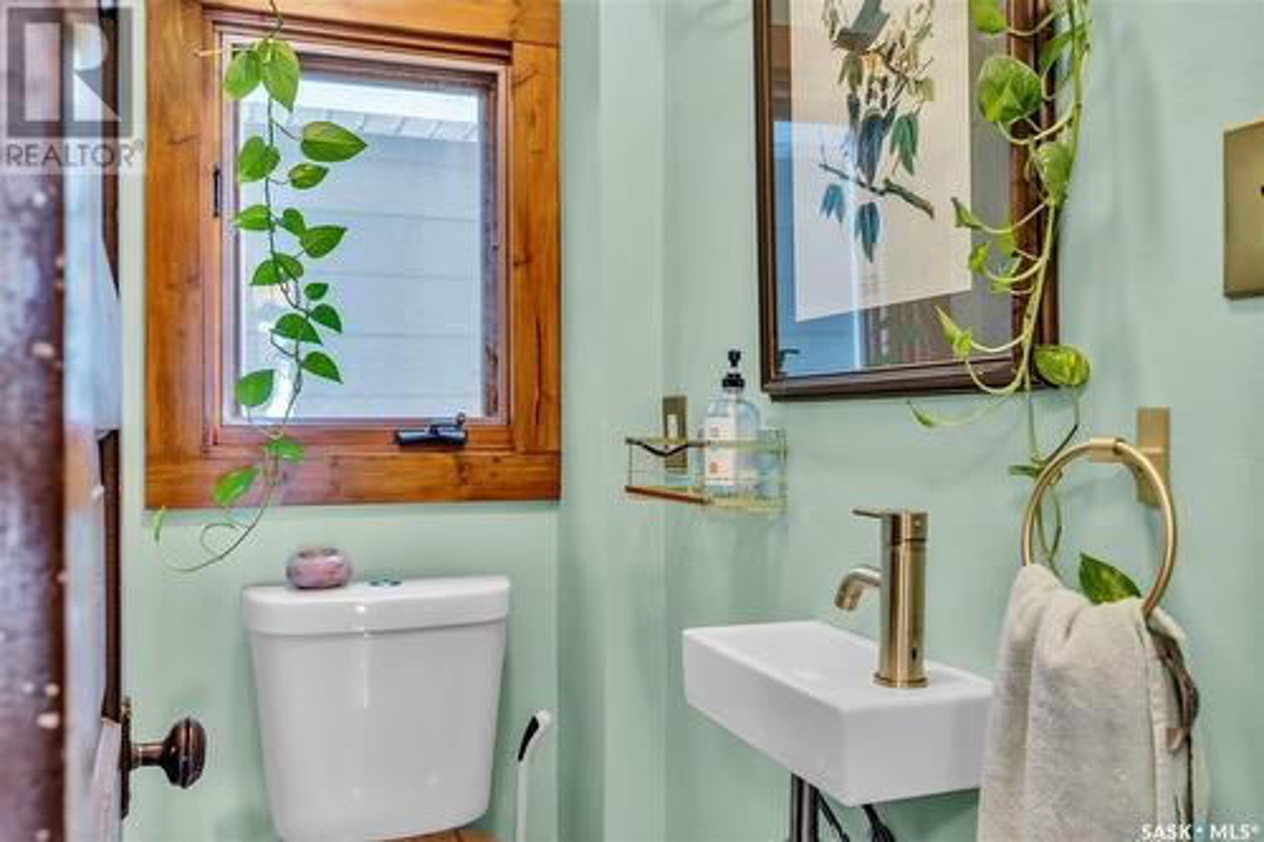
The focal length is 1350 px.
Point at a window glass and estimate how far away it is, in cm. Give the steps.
Location: (385, 249)
Edges: (380, 418), (393, 69)
Apparent size = √((393 − 380)² + (418 − 69)²) = 349 px
Real size ≈ 56.0 cm
Distance from the camera = focal length × real size ÷ apparent size = 1350 × 56.0 ÷ 349 = 216.6 cm
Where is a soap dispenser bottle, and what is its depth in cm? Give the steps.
Location: (731, 438)
Edges: (729, 494), (734, 352)
Apparent size = √((734 − 729)² + (494 − 352)²) = 142 px
Real size ≈ 18.2 cm
Distance from the camera = focal length × real size ÷ apparent size = 1350 × 18.2 ÷ 142 = 173.0 cm
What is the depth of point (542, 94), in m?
2.174
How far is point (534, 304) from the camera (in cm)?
216.5
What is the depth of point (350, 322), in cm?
212.5
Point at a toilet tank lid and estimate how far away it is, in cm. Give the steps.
Location: (375, 605)
Edges: (243, 613), (506, 597)
Apparent size = √((506 − 243)² + (613 − 597)²) = 263 px
Real size ≈ 37.5 cm
Distance from the camera = focal length × real size ÷ apparent size = 1350 × 37.5 ÷ 263 = 192.5 cm
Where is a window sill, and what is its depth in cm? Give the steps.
Location: (372, 479)
Edges: (150, 479), (559, 474)
Apparent size = √((559 − 150)² + (479 − 474)²) = 409 px
Real size ≈ 63.4 cm
Distance from the camera = focal length × real size ÷ apparent size = 1350 × 63.4 ÷ 409 = 209.3 cm
